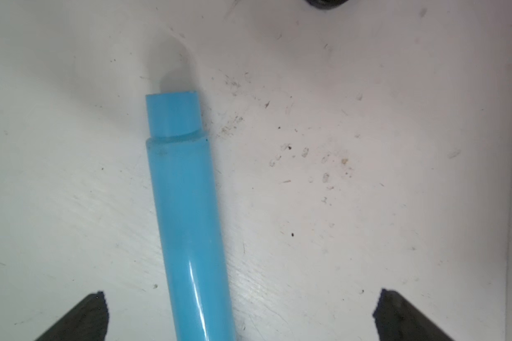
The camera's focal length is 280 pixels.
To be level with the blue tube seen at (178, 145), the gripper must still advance 5 cm.
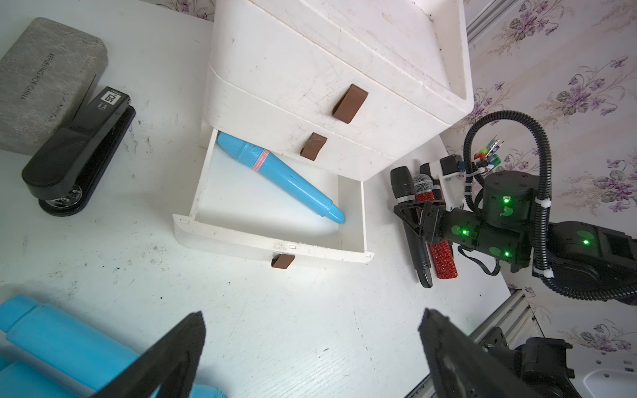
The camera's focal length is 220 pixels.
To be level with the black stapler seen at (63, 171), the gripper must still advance 14 cm.
